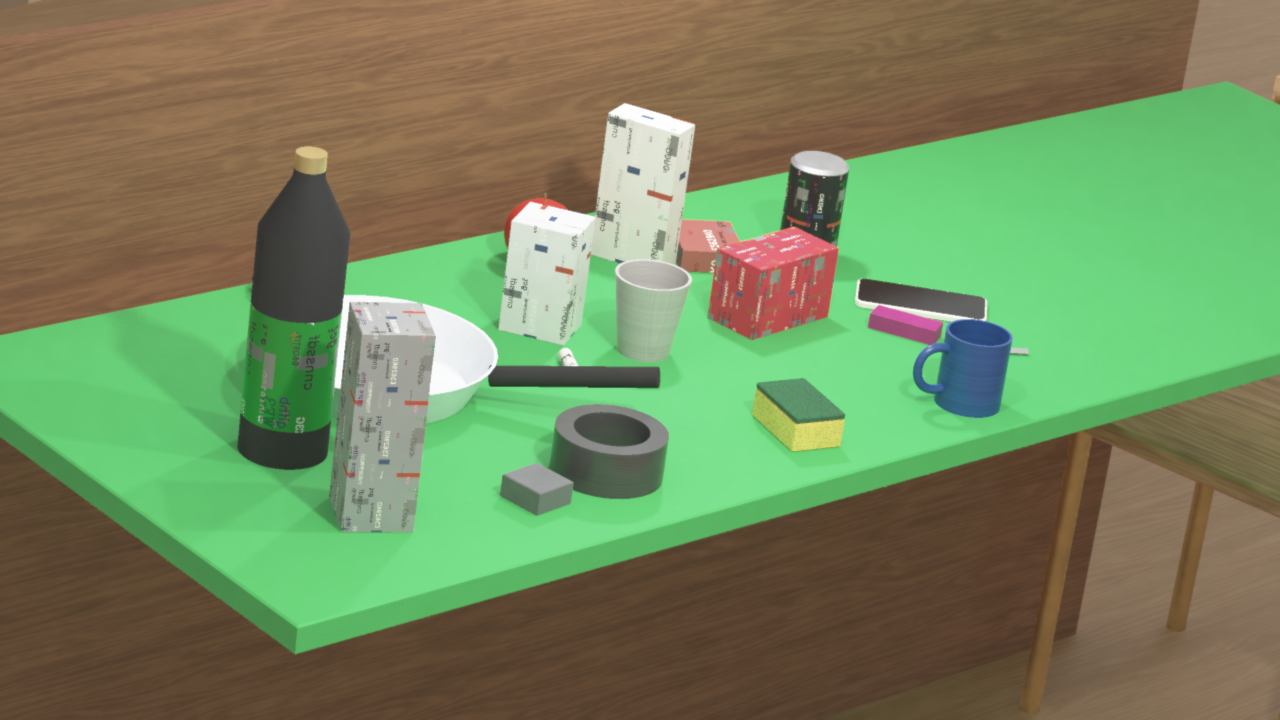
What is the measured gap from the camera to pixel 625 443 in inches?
150.36

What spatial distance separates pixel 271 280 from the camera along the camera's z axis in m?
3.639

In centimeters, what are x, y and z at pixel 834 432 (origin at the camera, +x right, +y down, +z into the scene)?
(19.6, 7.3, 390.4)

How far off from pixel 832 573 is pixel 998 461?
1.015 feet

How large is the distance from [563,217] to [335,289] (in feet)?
1.487

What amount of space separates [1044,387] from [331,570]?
93.6 cm

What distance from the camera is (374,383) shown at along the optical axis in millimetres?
3549

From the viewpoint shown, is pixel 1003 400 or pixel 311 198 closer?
pixel 311 198

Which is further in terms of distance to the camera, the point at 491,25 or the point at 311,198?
the point at 491,25

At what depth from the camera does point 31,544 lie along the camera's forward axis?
4.154m

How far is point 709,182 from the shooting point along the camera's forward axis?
464.1 cm

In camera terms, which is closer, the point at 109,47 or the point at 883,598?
the point at 109,47

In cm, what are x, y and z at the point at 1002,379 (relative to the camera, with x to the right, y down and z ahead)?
(37.7, 2.0, 402.5)

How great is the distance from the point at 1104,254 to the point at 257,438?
1215 mm

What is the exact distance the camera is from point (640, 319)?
4023mm

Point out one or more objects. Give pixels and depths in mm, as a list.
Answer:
- block (905,325): 4187 mm

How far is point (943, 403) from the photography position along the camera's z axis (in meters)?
4.033

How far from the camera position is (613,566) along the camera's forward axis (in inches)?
189.03
